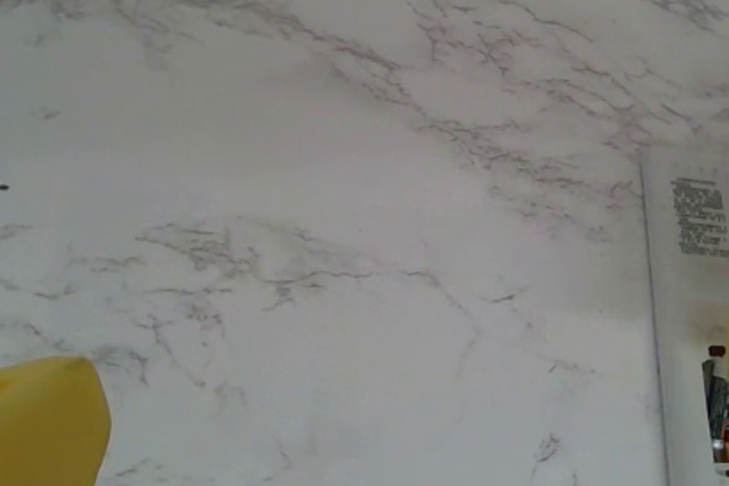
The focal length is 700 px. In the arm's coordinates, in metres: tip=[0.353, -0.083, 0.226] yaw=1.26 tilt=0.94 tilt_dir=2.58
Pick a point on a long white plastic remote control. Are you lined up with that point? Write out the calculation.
Long white plastic remote control: pixel (690, 295)
Spot straight below the gripper: (285, 438)
Gap right in the picture ≈ 0.190 m
Gap up in the picture ≈ 0.072 m
Picture right, in the arm's axes = (cos(yaw), sin(yaw)) = (cos(1.26), sin(1.26)) = (0.306, 0.952)
Picture up, in the arm's axes = (-sin(yaw), cos(yaw)) = (-0.952, 0.306)
Move = gap right × picture right + gap up × picture up = 0.190 × (0.306, 0.952) + 0.072 × (-0.952, 0.306) = (-0.010, 0.203) m
Goal = tip + move = (0.353, -0.083) + (-0.010, 0.203) = (0.343, 0.120) m
Distance to move = √((-0.010)² + 0.203²) = 0.203 m
Lined up (within 0.02 m)? 0.203 ≥ 0.02, so no
